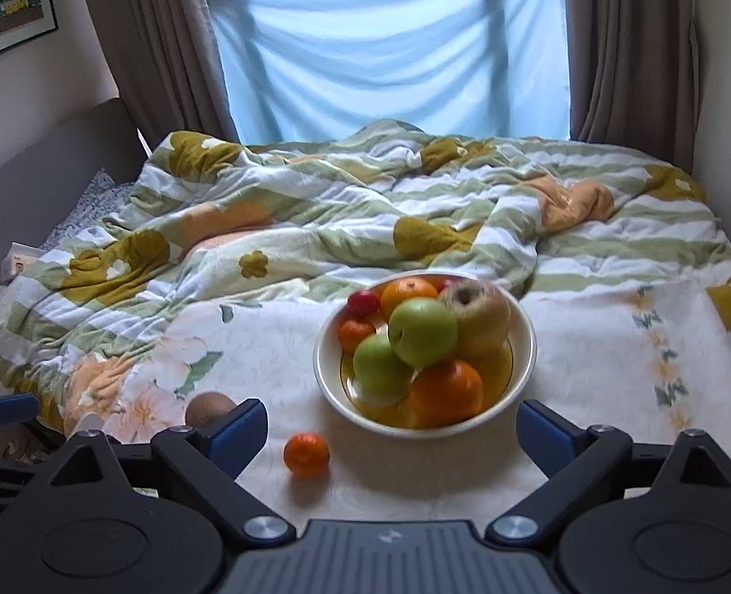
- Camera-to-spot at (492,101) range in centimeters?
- Depth: 138.1 cm.
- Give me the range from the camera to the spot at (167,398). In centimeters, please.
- The depth is 41.1 cm.
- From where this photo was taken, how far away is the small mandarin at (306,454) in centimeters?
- Roughly 30.9 cm from the viewpoint.
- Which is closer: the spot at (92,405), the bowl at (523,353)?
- Going with the bowl at (523,353).
